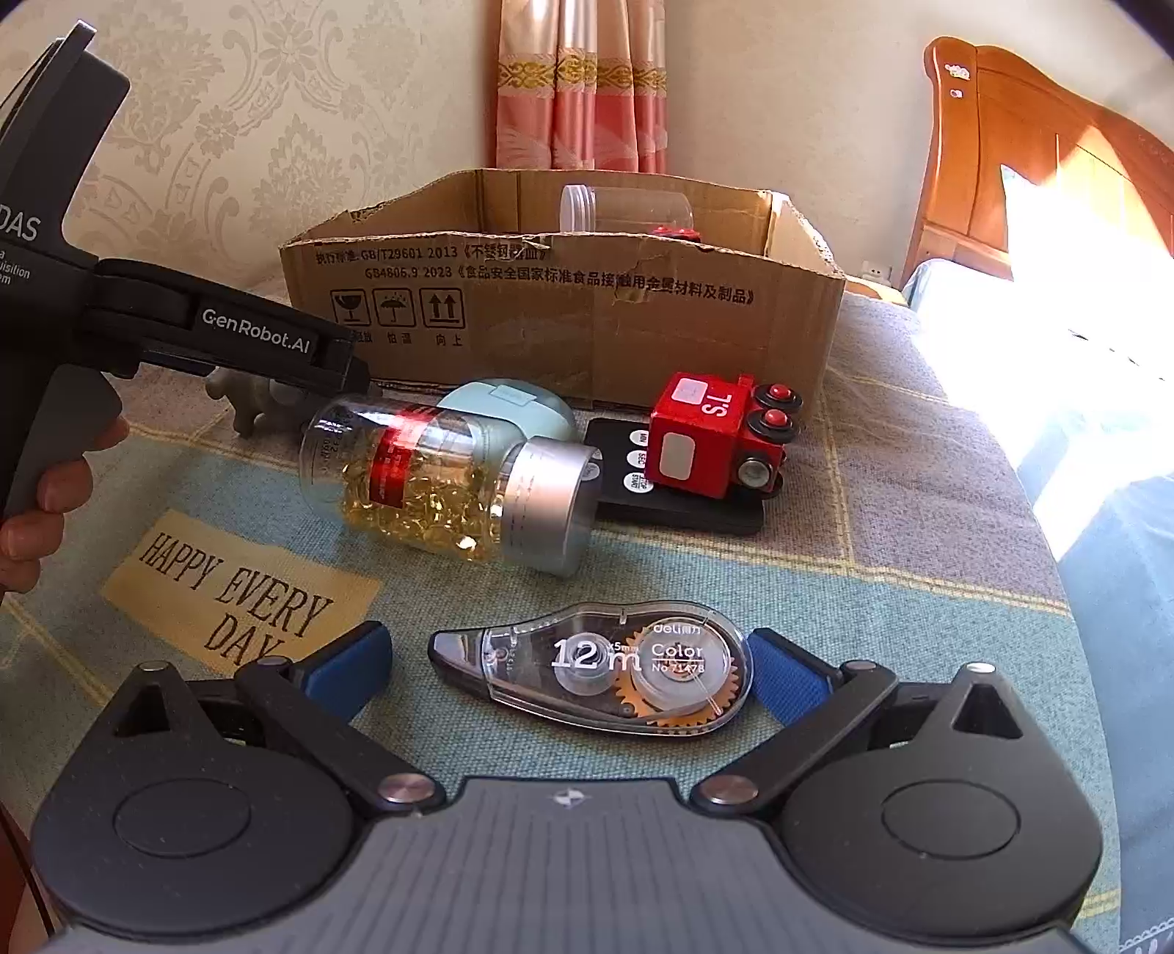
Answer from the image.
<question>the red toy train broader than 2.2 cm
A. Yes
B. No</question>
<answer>A. Yes</answer>
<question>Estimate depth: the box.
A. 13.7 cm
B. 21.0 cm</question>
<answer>B. 21.0 cm</answer>
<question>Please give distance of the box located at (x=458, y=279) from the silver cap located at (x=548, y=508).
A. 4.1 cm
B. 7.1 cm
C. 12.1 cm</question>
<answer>C. 12.1 cm</answer>
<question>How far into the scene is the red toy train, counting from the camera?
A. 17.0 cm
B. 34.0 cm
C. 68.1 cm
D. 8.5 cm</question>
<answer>A. 17.0 cm</answer>
